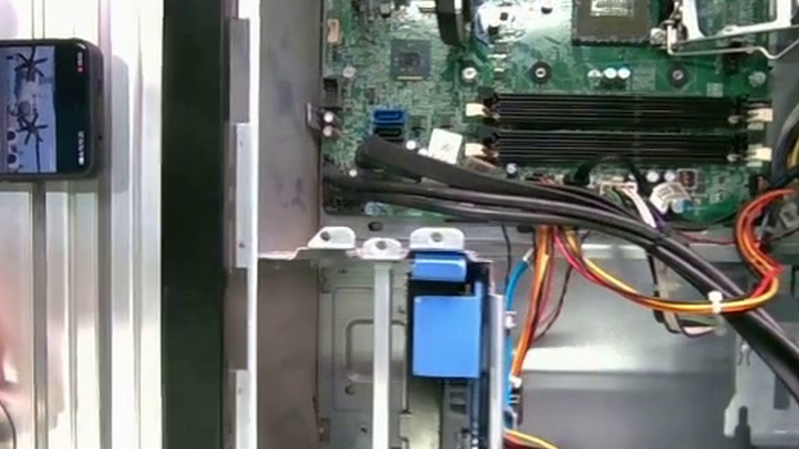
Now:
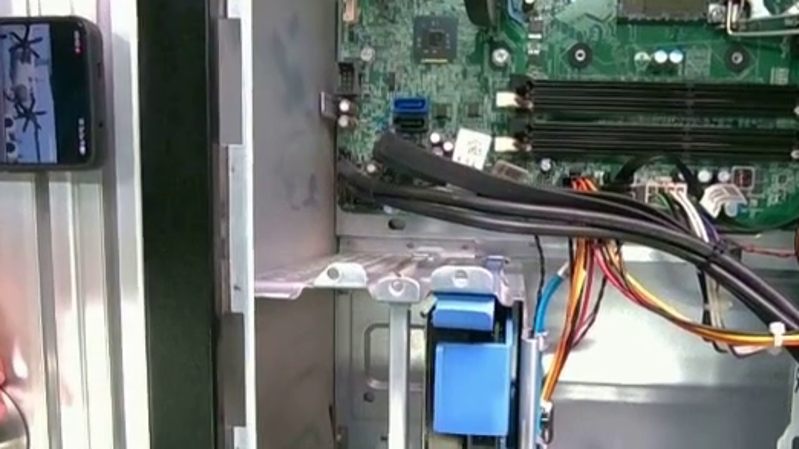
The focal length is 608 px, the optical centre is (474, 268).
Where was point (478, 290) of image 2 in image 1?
[451, 248]
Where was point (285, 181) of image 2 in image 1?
[276, 178]
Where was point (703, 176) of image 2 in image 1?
[651, 177]
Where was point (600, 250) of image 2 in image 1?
[560, 237]
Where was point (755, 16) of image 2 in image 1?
[691, 38]
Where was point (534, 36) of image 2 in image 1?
[499, 55]
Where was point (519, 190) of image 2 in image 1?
[488, 182]
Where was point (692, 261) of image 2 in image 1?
[641, 245]
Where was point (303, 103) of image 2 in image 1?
[292, 112]
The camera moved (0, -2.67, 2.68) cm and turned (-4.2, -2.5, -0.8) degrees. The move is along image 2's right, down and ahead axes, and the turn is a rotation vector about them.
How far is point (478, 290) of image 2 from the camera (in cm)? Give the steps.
Match in image 1: (451, 248)
Lens distortion: small
With the camera's turn undone = (451, 248) rotated by (4.2, 2.5, 0.8) degrees = (478, 203)
Shift in y = 203 − 290 = -87 px
Pixels from centre = 203 − 268 = -65 px
Depth = (focal length × move down − pixels from centre × move ahead) ÷ shift = (608 × (-2.67) − (-65) × 2.68) ÷ (-87) = (-1623.36 − (-174.2)) ÷ (-87) = -1449.16 ÷ (-87) = 16.7 cm
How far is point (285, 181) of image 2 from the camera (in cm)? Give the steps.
Match in image 1: (276, 178)
Lens distortion: small
With the camera's turn undone = (276, 178) rotated by (4.2, 2.5, 0.8) degrees = (304, 131)
Shift in y = 131 − 181 = -50 px
Pixels from centre = 131 − 268 = -137 px
Depth = (focal length × move down − pixels from centre × move ahead) ÷ shift = (608 × (-2.67) − (-137) × 2.68) ÷ (-50) = (-1623.36 − (-367.16)) ÷ (-50) = -1256.2 ÷ (-50) = 25.1 cm
